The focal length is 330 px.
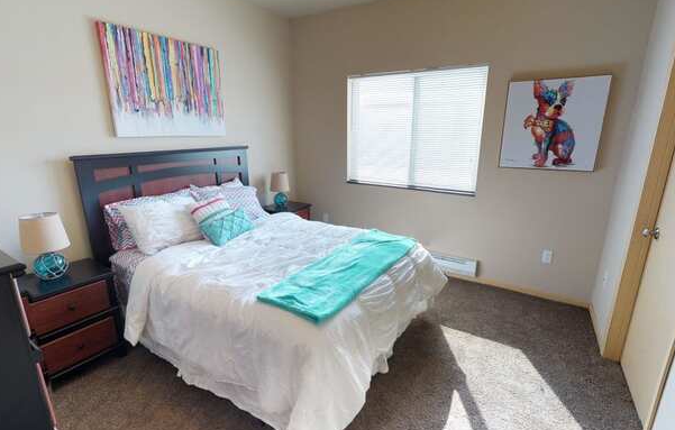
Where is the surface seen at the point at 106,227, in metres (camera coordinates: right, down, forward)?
(-1.65, 0.09, 2.38)

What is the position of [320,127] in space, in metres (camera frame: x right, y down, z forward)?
(-0.20, -1.01, 3.88)

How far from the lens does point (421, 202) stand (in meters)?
3.42

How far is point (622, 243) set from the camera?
6.91 feet

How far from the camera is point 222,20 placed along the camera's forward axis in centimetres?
310

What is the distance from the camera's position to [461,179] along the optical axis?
3230 millimetres

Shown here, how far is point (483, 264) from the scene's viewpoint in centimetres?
319

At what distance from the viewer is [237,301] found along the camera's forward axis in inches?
64.1

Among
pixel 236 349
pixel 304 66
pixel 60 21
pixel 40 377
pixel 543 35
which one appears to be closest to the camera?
pixel 40 377

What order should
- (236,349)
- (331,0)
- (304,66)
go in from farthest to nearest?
(304,66), (331,0), (236,349)

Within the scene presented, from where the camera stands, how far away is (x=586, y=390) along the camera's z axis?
6.18 ft

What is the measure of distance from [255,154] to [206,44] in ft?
3.61

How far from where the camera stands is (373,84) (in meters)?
3.53

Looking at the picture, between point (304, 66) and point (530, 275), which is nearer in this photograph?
point (530, 275)

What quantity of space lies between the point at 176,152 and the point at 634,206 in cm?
327

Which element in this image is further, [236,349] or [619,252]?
[619,252]

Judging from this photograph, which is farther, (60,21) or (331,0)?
(331,0)

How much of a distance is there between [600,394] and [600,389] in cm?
5

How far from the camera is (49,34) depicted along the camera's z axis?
208 centimetres

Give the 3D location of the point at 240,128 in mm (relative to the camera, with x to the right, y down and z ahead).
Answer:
(-985, -880, 3412)

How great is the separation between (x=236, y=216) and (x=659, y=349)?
2636 mm

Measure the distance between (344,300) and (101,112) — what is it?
2.19 meters

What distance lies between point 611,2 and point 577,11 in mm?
192
